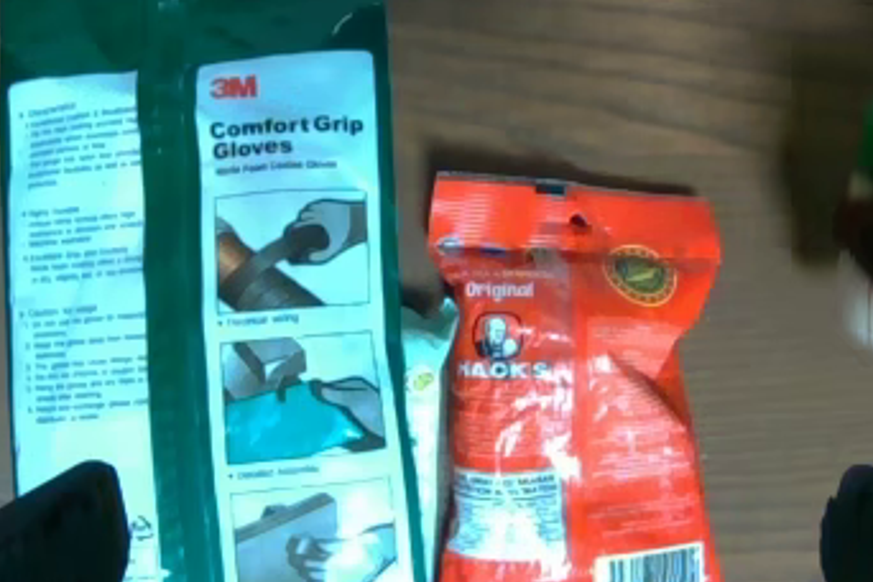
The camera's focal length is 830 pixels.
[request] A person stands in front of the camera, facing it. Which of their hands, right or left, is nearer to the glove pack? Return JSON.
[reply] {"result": "right"}
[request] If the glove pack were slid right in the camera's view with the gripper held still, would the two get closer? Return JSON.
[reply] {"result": "yes"}
